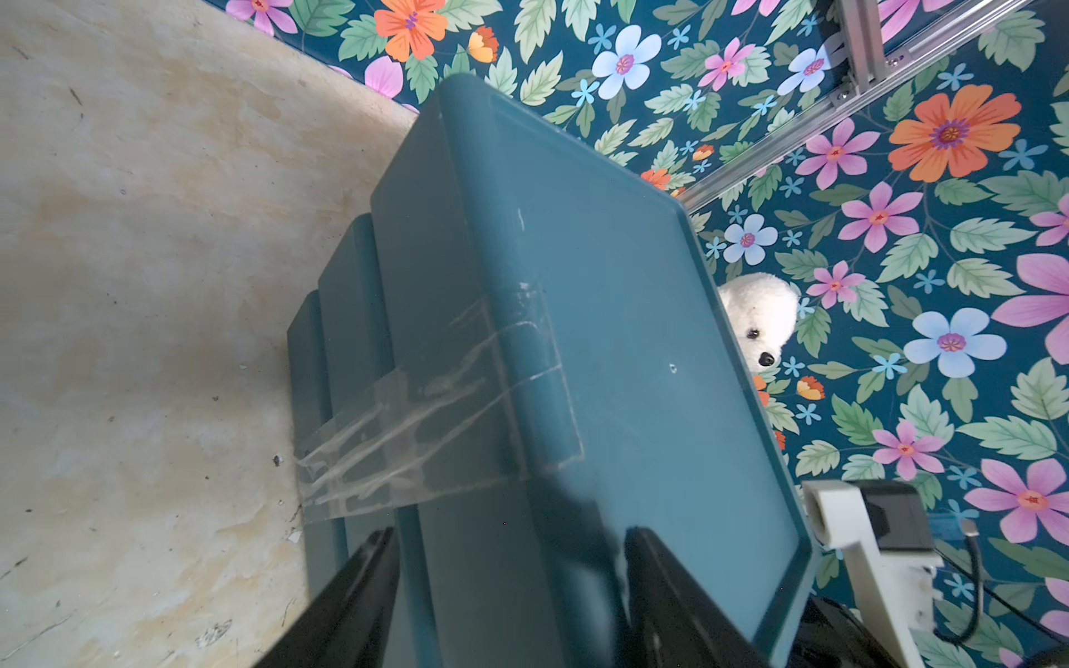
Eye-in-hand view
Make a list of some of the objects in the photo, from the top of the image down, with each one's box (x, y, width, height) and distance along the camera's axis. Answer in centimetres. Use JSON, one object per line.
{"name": "blue plastic drawer unit", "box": [302, 76, 514, 592], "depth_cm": 11.5}
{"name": "white plush toy", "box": [718, 273, 81, 102], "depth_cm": 48.9}

